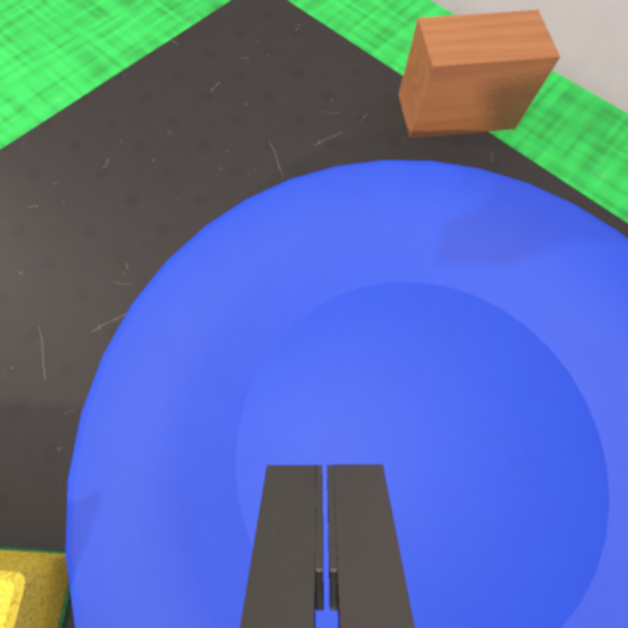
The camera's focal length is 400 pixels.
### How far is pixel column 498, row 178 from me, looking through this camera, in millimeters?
195

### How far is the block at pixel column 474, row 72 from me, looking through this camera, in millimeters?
196

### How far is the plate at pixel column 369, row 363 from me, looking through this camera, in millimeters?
182

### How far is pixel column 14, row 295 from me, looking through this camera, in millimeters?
194

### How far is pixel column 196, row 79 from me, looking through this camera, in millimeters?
245

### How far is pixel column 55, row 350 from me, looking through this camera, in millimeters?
185

